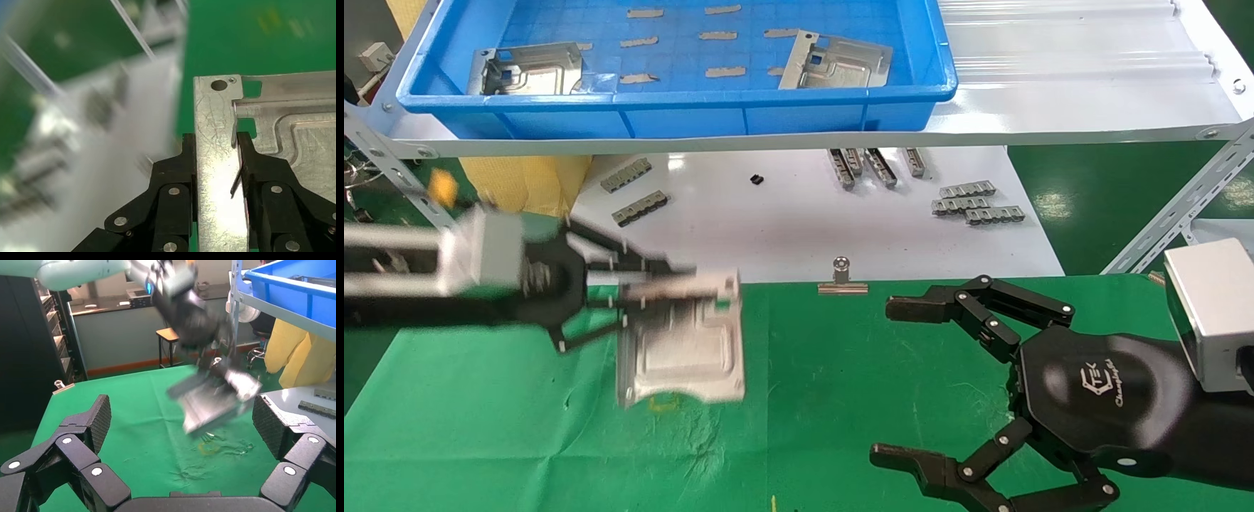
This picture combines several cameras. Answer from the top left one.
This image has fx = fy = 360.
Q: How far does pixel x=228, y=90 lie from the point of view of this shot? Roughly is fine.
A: About 17 centimetres from the camera.
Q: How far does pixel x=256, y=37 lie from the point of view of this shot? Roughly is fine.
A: About 47 centimetres from the camera.
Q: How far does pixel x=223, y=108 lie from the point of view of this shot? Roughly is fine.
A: About 16 centimetres from the camera.
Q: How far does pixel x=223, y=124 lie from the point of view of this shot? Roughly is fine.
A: About 16 centimetres from the camera.
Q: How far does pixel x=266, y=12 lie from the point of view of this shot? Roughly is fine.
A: About 49 centimetres from the camera.
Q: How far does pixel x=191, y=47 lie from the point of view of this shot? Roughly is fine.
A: About 51 centimetres from the camera.
